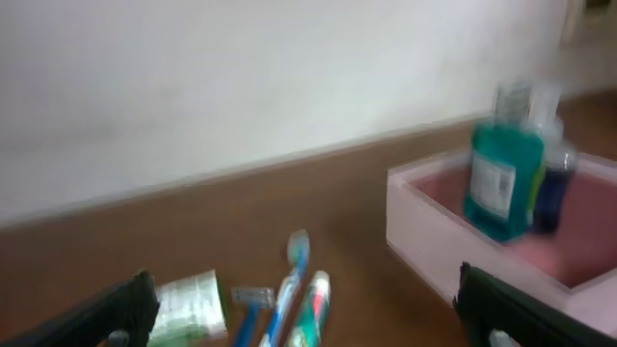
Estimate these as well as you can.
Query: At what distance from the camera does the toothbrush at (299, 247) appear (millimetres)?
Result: 380 millimetres
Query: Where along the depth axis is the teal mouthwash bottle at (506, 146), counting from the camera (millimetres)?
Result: 318 millimetres
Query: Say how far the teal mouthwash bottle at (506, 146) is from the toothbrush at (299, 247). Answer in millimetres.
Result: 252 millimetres
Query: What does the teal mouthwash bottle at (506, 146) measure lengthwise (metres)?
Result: 0.177 metres
